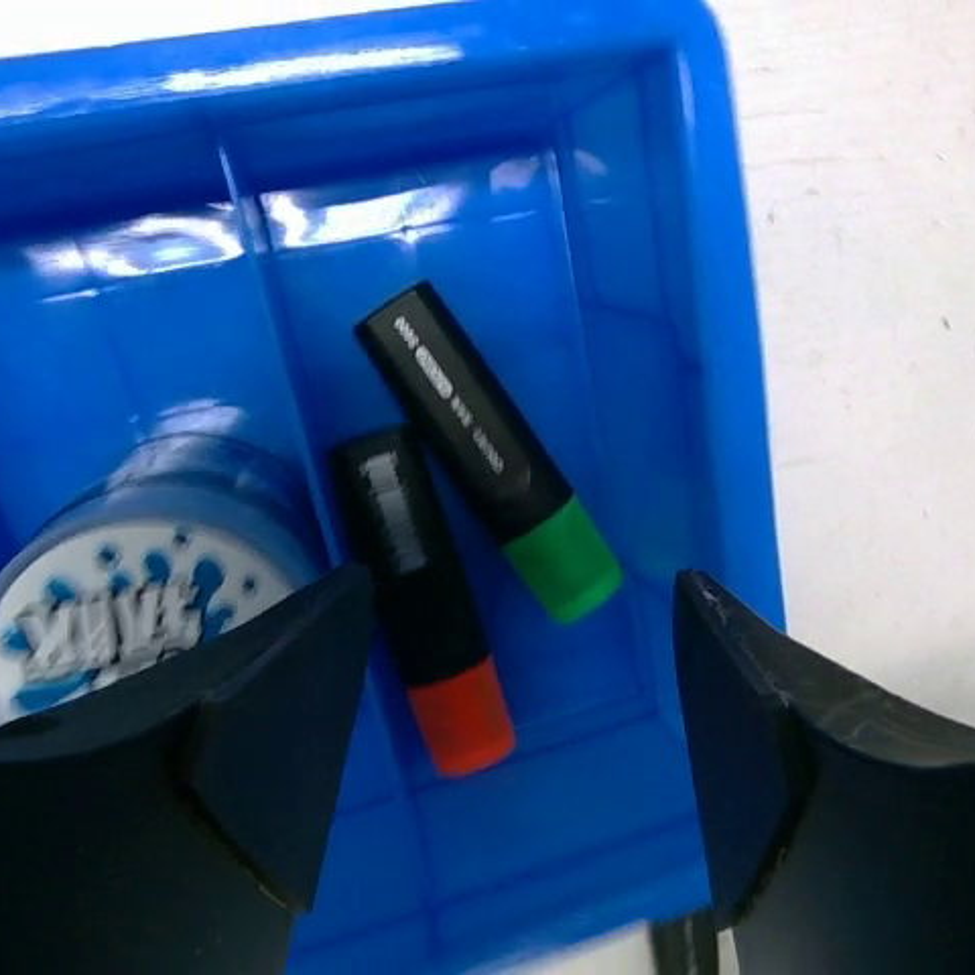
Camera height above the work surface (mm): 229
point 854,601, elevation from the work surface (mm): 0
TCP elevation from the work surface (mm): 93
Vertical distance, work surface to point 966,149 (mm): 0
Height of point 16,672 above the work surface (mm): 76
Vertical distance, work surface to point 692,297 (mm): 79
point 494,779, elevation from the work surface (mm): 26
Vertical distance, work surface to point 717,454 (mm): 81
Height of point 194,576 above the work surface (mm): 75
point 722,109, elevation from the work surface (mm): 83
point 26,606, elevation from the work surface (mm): 76
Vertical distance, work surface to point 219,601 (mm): 75
